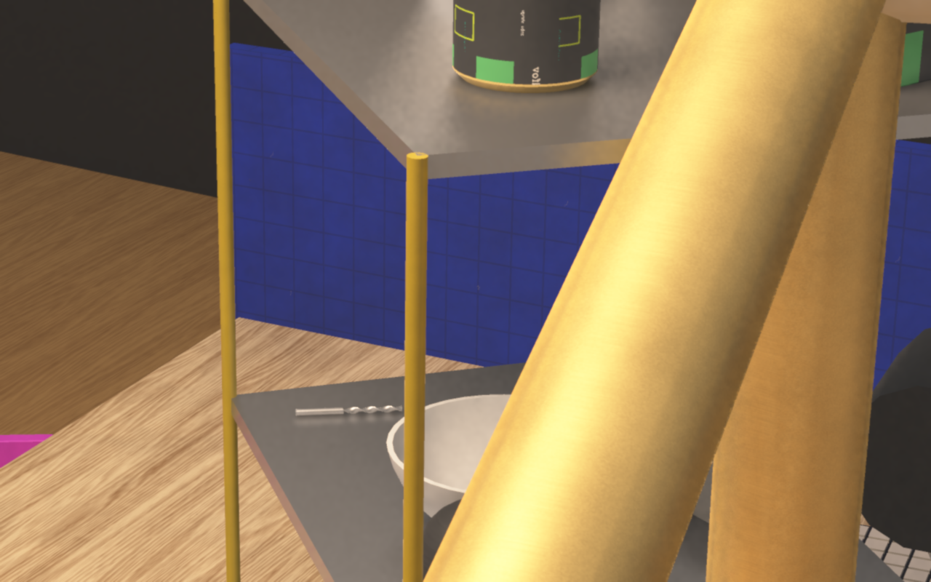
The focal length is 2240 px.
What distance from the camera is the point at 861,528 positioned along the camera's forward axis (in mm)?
1744

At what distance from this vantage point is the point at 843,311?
86.5 cm

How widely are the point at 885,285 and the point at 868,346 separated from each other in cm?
101.4

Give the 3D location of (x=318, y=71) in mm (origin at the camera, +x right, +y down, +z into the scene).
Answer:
(-68, -102, 1046)

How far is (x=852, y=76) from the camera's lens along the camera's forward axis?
29.79 inches

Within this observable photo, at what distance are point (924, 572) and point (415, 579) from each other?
80.1cm

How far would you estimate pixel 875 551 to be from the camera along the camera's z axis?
5.606 feet

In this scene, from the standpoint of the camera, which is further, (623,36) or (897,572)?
(897,572)

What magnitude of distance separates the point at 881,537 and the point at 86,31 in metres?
3.342

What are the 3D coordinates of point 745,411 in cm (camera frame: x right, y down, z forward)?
(11.1, 4.8, 88.9)

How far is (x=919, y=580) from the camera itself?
166.7 centimetres

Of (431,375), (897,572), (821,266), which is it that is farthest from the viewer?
(897,572)

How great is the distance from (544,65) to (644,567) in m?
0.424

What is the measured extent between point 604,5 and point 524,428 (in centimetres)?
56.0

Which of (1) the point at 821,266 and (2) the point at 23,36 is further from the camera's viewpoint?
(2) the point at 23,36

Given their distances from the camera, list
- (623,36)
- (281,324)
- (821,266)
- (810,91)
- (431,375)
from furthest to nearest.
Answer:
(281,324)
(431,375)
(623,36)
(821,266)
(810,91)

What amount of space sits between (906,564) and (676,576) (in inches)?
24.25

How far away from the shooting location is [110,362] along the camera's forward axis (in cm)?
390.1

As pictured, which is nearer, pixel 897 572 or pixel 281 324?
pixel 897 572

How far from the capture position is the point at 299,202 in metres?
2.105

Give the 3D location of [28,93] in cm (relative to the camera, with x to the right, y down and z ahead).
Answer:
(-96.0, -43.3, 492.2)

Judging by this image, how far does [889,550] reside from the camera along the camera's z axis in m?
1.710

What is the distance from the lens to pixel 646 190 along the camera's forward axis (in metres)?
0.685
